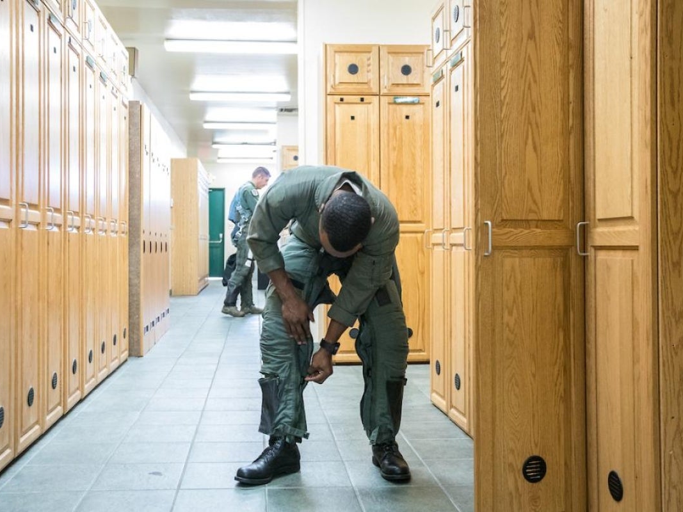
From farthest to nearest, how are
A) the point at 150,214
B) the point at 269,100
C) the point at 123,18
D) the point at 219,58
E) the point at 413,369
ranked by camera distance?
the point at 269,100, the point at 219,58, the point at 123,18, the point at 150,214, the point at 413,369

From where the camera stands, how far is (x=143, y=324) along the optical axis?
5467mm

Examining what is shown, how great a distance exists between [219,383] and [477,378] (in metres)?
2.78

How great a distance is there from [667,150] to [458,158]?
1.80m

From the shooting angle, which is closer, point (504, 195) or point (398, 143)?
point (504, 195)

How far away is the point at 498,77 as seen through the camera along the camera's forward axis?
1.95 metres

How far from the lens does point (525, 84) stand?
1970mm

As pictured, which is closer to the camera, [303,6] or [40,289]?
[40,289]

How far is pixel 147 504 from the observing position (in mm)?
2270

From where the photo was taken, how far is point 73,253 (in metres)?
3.61

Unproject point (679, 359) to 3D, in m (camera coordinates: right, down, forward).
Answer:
(0.84, 0.26, 1.60)

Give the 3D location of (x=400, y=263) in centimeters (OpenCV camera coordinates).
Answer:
(46, 6, 494)

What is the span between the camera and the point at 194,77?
9906 millimetres

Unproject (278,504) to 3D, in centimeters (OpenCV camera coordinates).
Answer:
(-22, 89, 228)

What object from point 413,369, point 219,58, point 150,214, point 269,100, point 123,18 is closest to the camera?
point 413,369

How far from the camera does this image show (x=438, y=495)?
2385 mm

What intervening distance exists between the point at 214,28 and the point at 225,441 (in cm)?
605

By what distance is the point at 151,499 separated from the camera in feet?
7.61

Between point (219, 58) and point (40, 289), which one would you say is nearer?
point (40, 289)

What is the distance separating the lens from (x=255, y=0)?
6940 mm

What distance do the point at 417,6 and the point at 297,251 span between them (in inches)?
163

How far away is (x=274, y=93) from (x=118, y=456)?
8.73 meters

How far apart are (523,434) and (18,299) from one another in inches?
83.5
